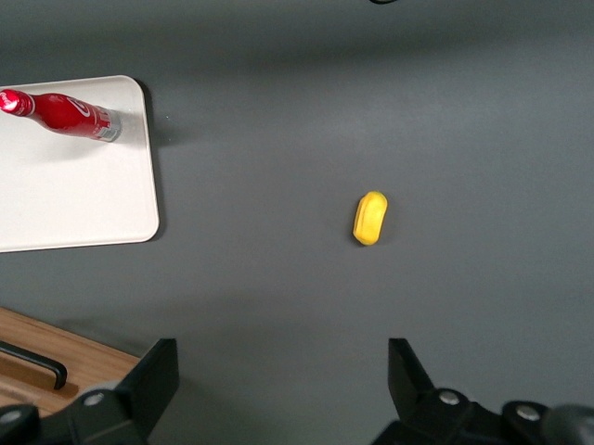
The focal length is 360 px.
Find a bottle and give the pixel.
<61, 115>

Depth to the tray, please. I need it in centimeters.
59.3

